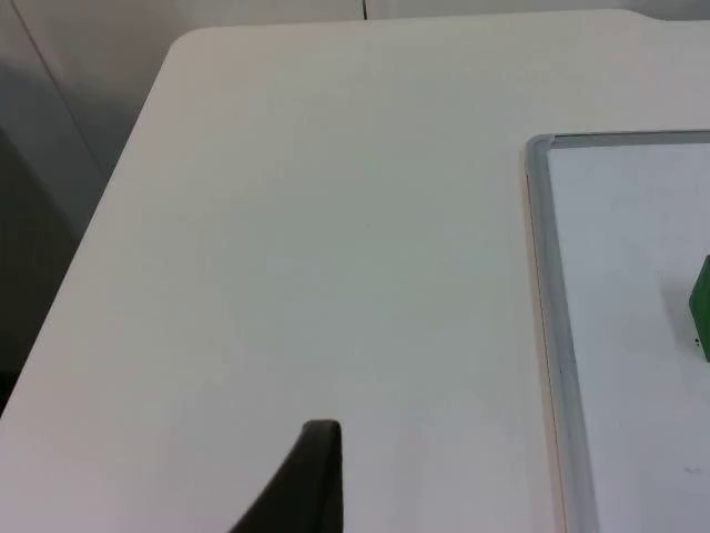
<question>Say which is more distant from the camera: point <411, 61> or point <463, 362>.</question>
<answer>It would be point <411, 61>.</answer>
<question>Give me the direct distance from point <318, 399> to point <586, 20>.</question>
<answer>Around 497 mm, point to point.</answer>
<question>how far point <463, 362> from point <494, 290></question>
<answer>64 mm</answer>
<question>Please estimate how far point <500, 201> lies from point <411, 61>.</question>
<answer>Best guess: 217 mm.</answer>
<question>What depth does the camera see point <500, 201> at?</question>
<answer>531 mm or so.</answer>
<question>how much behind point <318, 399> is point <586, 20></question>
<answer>It's 264 mm farther away.</answer>
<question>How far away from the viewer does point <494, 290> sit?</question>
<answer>474 mm from the camera.</answer>
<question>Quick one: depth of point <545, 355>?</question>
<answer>Approximately 437 mm.</answer>
